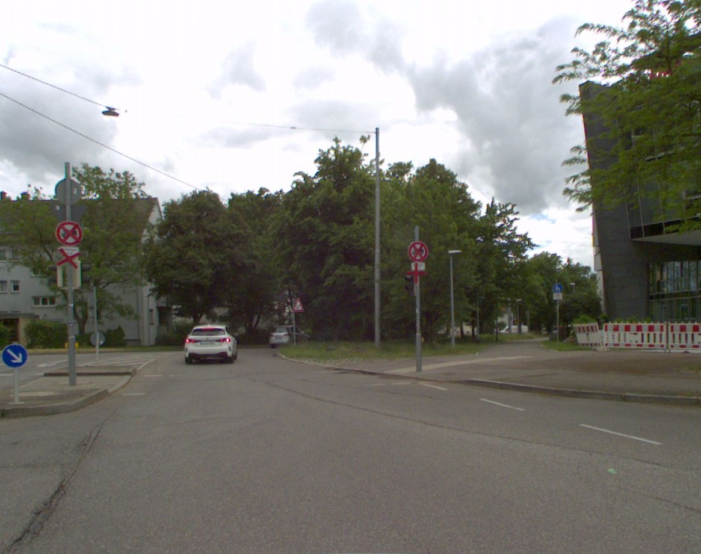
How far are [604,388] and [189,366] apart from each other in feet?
46.6

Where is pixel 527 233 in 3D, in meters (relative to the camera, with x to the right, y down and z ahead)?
(13.38, -3.14, 45.20)

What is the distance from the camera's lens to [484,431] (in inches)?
303

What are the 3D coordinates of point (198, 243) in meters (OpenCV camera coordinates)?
(-11.10, -2.31, 42.57)

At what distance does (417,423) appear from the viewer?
332 inches

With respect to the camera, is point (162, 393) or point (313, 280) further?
point (313, 280)

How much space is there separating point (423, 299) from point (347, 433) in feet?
60.4

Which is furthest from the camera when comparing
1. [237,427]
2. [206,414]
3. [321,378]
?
[321,378]

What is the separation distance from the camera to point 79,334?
52.0 meters

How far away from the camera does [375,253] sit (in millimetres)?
26770

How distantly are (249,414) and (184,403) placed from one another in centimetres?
207

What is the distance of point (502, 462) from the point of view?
5.99 meters

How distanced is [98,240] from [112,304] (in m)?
10.4

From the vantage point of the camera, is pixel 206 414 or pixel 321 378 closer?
pixel 206 414

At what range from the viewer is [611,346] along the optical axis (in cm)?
2363

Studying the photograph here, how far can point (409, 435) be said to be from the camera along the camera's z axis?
740cm

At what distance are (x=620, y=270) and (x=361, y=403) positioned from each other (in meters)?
28.1

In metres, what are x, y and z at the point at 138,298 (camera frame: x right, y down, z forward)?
(-19.28, 2.03, 52.47)

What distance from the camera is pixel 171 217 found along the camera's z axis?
131ft

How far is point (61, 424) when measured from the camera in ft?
29.1

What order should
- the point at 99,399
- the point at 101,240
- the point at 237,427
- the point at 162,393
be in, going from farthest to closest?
the point at 101,240, the point at 162,393, the point at 99,399, the point at 237,427

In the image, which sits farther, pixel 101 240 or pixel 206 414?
pixel 101 240

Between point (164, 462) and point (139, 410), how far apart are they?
167 inches
